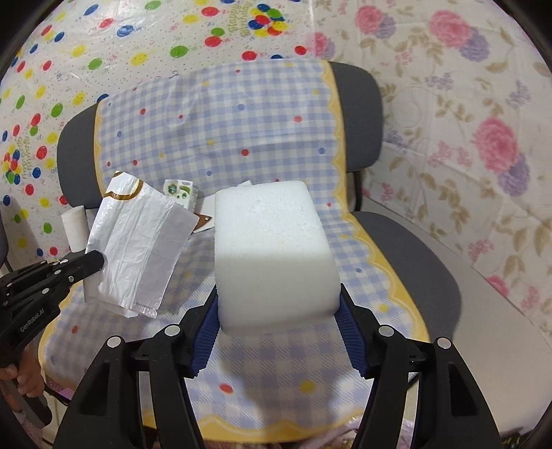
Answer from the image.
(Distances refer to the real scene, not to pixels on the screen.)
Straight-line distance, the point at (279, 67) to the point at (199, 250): 41.4 centimetres.
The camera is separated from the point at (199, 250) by 34.0 centimetres.
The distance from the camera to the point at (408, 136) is 41.4 centimetres.
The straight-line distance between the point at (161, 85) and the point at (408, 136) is 59.1 centimetres.
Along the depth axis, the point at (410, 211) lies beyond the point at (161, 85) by 16.5 centimetres.
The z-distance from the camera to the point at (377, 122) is 39.3 centimetres.
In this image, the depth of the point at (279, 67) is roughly 35.8 centimetres.
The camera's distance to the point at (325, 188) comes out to 45.7 centimetres.
